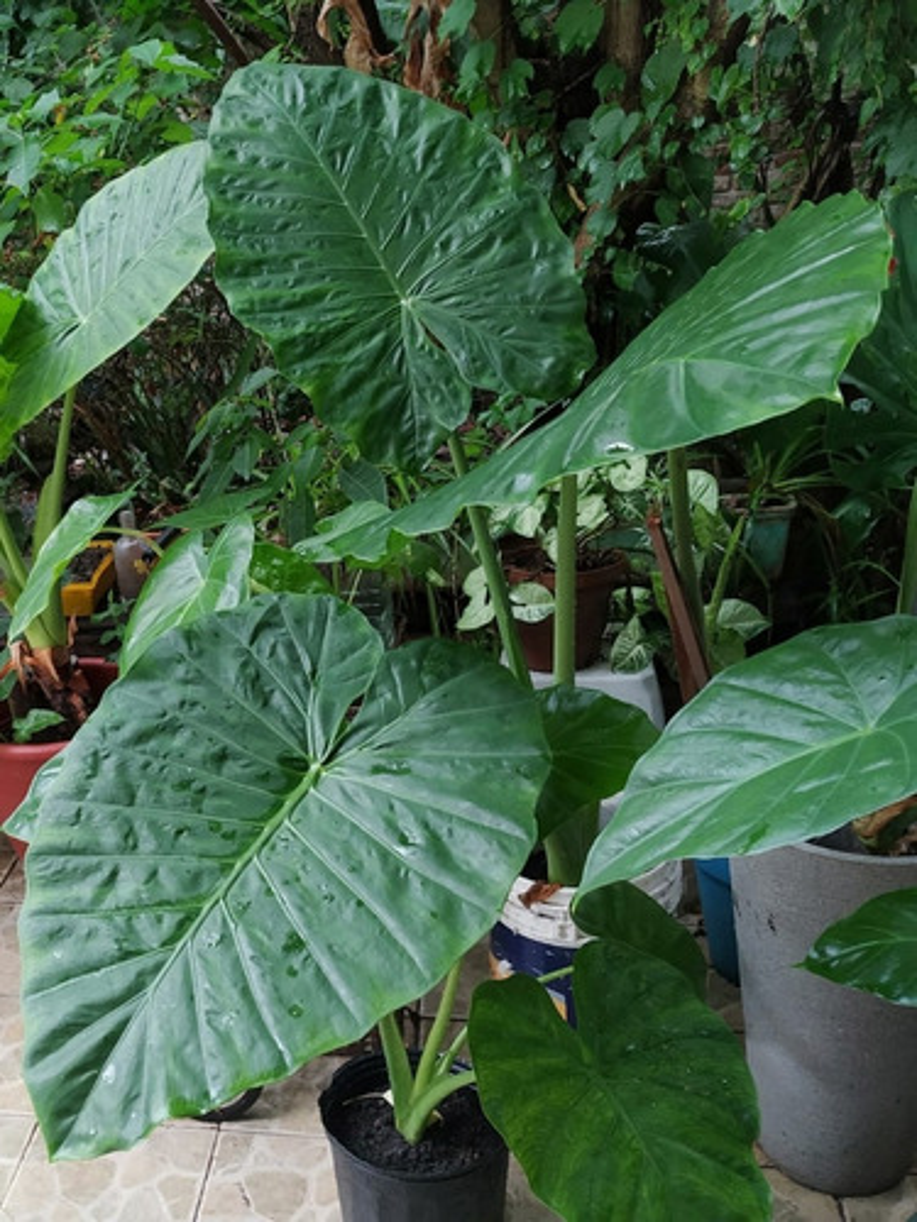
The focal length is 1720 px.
[request] Checking: how far is the elephant ear leaf near (260, 859) from my camera right now?
A. 79 centimeters
B. 171 centimeters
C. 54 centimeters
D. 116 centimeters
[reply] B.
[request] distance from camera to the point at (504, 336)?
A. 88 centimeters
B. 40 centimeters
C. 18 centimeters
D. 193 centimeters
[reply] D.
[request] Is the thick plant stem near (566, 670) or the point at (737, 753) the nearer one?
A. the thick plant stem near (566, 670)
B. the point at (737, 753)
[reply] B.
[request] Can you tell me whether the point at (441, 912) or the point at (448, 287) is closer to the camera?
A. the point at (448, 287)
B. the point at (441, 912)
[reply] B.
[request] What is the direct line distance between the elephant ear leaf near (260, 859) and the thick plant stem near (566, 670)?
A. 200 centimeters
B. 54 centimeters
C. 104 centimeters
[reply] B.
